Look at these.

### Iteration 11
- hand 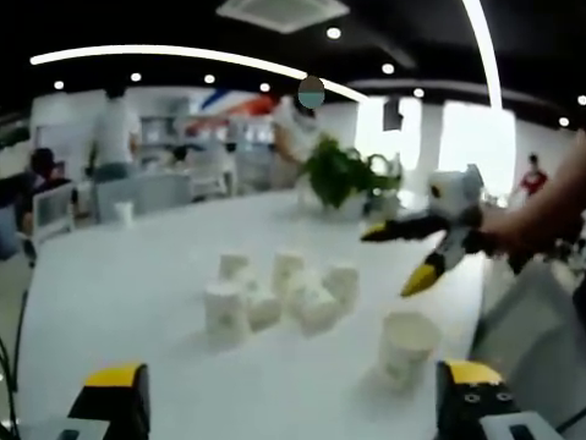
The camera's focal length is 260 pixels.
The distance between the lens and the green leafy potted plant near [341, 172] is 88.3 cm.

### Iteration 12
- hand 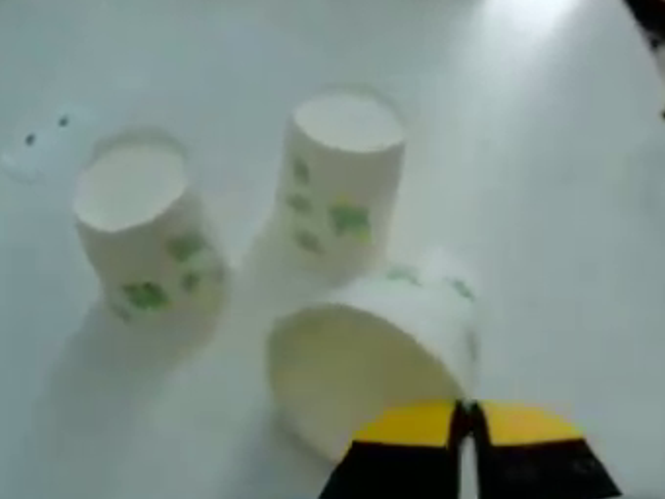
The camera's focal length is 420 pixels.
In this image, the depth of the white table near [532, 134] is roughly 32.7 cm.

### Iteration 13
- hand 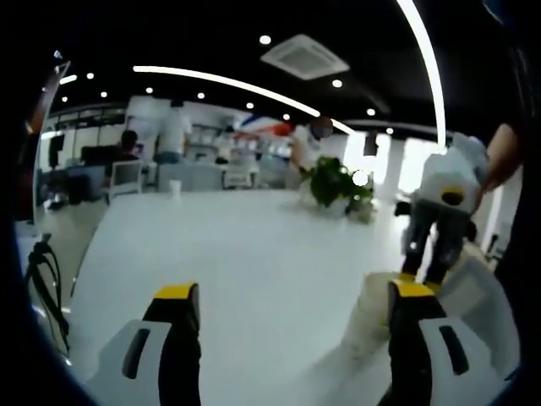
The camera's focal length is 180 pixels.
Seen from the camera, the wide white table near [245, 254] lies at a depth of 45.0 cm.
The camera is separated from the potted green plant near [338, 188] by 86.5 cm.
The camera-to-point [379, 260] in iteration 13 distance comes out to 50.9 cm.
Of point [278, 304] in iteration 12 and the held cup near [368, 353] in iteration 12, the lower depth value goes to the held cup near [368, 353] in iteration 12.
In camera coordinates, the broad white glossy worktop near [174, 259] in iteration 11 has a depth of 58.9 cm.
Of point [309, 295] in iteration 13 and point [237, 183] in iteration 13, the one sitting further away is point [237, 183] in iteration 13.
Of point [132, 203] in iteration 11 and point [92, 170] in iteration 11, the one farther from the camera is point [92, 170] in iteration 11.
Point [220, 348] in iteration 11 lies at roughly 31.8 cm from the camera.
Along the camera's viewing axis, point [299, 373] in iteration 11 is 28.5 cm out.
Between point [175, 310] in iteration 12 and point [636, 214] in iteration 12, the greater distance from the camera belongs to point [636, 214] in iteration 12.
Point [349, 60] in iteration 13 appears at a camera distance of 207.1 cm.
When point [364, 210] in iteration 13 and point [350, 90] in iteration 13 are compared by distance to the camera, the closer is point [364, 210] in iteration 13.
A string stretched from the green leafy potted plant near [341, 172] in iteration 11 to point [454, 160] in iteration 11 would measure 473.3 cm.
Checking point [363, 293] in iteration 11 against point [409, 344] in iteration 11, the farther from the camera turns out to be point [363, 293] in iteration 11.
